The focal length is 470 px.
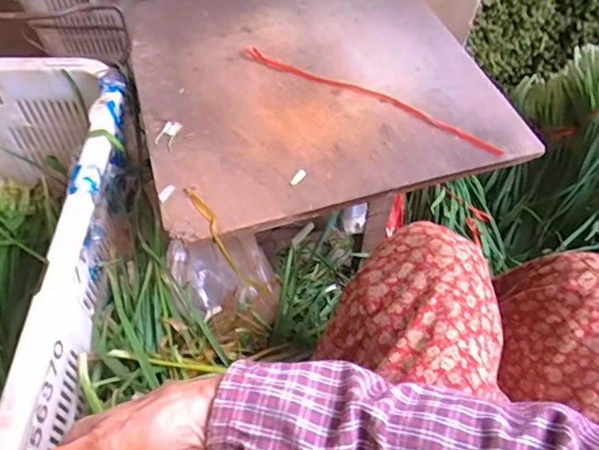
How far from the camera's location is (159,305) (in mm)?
574

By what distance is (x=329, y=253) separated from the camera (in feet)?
2.88

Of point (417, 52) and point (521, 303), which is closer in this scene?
point (521, 303)

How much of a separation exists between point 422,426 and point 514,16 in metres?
0.85

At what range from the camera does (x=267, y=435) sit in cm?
27.6

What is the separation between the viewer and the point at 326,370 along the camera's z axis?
308 millimetres

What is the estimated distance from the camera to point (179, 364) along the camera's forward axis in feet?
1.75

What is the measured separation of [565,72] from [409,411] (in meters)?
0.78

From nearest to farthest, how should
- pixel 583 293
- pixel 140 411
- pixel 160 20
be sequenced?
pixel 140 411 < pixel 583 293 < pixel 160 20

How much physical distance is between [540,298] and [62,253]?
1.619 ft

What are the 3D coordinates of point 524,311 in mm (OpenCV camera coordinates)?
(245, 94, 515)

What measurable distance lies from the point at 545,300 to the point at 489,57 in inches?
24.48

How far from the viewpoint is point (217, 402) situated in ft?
0.92

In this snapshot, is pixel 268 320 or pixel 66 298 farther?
pixel 268 320

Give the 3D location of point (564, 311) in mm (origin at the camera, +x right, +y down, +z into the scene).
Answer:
(267, 88, 478)

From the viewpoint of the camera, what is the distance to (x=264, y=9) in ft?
2.18

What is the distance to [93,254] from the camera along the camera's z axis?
0.57 m

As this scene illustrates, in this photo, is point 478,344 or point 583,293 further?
point 583,293

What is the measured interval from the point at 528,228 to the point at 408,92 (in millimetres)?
368

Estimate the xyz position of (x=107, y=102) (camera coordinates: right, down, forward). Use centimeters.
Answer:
(-23.6, -15.0, 58.1)

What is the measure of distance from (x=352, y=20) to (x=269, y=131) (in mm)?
227

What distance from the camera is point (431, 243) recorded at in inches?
16.44

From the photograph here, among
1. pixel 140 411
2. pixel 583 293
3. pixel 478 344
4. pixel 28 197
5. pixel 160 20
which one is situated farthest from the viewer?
pixel 28 197
